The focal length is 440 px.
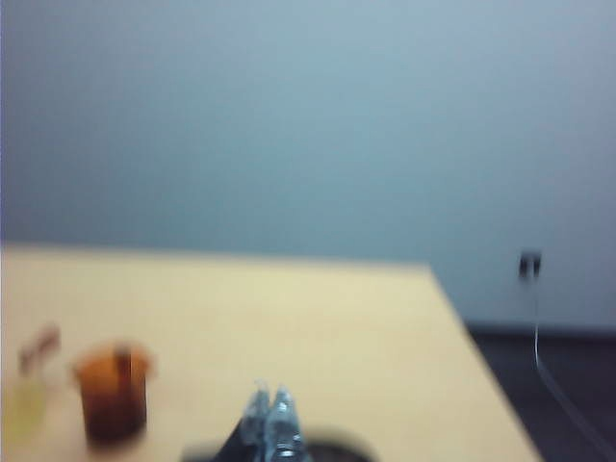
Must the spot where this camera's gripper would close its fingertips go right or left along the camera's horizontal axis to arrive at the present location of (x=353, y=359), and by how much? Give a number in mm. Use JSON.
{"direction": "right", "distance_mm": 47}

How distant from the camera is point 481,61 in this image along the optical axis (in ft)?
4.479

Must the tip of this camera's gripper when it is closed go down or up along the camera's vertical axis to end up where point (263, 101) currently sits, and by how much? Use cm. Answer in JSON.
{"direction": "up", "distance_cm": 44.5}

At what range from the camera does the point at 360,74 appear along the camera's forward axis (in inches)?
54.00

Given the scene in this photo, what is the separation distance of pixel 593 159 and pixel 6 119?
1977 mm

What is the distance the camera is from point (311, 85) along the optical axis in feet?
4.527

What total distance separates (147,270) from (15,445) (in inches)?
9.98

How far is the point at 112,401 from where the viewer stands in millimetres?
342

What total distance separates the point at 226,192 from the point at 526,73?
1.039 metres

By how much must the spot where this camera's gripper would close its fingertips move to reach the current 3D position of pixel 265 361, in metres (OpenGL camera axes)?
(-0.036, -0.085, -0.312)

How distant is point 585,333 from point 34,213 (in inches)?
86.68

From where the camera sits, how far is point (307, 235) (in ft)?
5.118

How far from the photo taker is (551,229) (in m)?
1.634

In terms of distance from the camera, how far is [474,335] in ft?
5.846

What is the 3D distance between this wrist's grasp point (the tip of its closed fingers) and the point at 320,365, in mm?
326

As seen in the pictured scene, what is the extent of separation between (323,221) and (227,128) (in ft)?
1.485

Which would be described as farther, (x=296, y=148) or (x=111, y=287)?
(x=296, y=148)

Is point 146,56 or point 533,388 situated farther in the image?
point 533,388

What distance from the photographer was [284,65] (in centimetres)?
136.0

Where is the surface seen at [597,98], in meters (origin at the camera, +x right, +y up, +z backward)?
(0.917, 0.424, -1.418)

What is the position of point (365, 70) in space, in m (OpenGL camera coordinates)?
(0.161, 0.496, -1.367)

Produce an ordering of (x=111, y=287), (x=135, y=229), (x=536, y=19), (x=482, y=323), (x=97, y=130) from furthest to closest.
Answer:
(x=482, y=323) → (x=135, y=229) → (x=97, y=130) → (x=536, y=19) → (x=111, y=287)

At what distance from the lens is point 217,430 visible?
0.336m

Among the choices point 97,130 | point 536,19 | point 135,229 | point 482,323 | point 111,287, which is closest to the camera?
point 111,287

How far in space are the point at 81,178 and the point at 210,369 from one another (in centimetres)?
133.2

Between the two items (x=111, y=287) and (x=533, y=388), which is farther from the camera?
(x=533, y=388)

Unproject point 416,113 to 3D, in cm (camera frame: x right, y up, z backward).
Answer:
(33.2, 37.7, -141.8)
